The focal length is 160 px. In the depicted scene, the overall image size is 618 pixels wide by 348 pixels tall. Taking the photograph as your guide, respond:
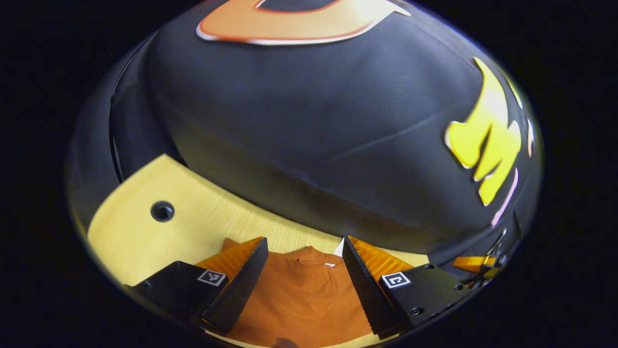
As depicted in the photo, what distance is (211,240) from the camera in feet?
0.69

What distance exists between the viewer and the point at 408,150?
152 mm

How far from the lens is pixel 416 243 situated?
0.31 metres

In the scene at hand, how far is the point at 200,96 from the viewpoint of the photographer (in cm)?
14.5

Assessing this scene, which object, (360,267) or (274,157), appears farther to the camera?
(274,157)

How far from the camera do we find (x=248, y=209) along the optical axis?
0.30 meters

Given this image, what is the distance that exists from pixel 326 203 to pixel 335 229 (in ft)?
0.36

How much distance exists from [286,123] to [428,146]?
6.52 inches

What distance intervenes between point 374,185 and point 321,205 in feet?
0.31

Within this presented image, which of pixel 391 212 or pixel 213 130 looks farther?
pixel 391 212

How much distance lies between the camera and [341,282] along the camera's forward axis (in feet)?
0.78

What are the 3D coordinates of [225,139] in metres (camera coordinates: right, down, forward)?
(-0.116, -0.054, 0.193)

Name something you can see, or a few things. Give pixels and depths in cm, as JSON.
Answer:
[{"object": "garment", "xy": [302, 297], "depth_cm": 18.4}, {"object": "white tag", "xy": [338, 249], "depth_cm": 31.0}, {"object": "pale wooden table", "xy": [202, 229], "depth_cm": 21.7}]

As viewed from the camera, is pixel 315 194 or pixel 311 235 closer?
pixel 315 194

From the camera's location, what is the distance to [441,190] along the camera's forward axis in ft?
0.59

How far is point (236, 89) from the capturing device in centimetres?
13.7

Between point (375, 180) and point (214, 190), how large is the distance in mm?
305

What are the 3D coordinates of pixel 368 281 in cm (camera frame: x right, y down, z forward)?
(3.5, 7.1, 6.7)
